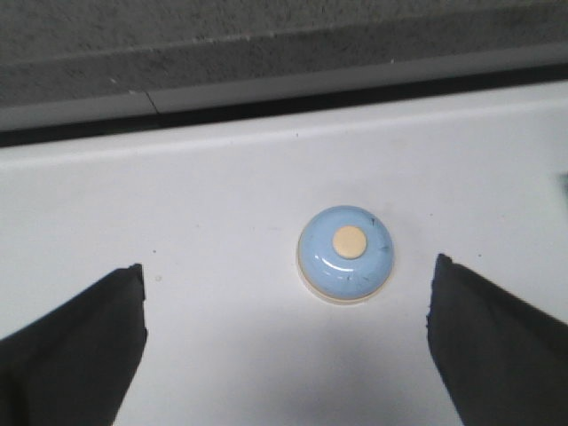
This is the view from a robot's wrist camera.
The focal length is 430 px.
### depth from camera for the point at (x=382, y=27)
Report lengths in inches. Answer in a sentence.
Seen from the camera, the point at (x=382, y=27) lies at a depth of 10.1 in.

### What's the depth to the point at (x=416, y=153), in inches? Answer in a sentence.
Seen from the camera, the point at (x=416, y=153) lies at a depth of 12.7 in.

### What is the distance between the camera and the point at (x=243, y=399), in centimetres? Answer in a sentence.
The point at (x=243, y=399) appears at a camera distance of 26.4 cm.

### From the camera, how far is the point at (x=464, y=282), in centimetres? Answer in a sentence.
The distance between the lens and the point at (x=464, y=282) is 9.4 cm.

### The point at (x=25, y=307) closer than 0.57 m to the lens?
Yes

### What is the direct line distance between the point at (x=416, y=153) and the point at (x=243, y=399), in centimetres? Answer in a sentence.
The straight-line distance between the point at (x=416, y=153) and the point at (x=243, y=399) is 20.5 cm.

